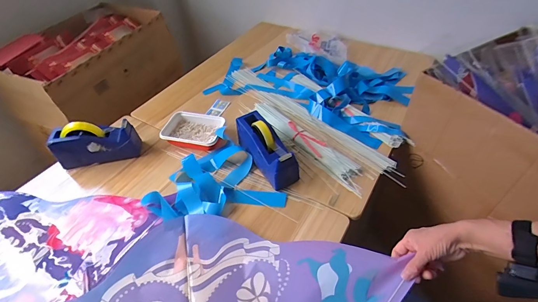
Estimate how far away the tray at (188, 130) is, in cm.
86.2
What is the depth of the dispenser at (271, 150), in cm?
75.8
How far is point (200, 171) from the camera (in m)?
0.720
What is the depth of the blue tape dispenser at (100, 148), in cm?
80.2
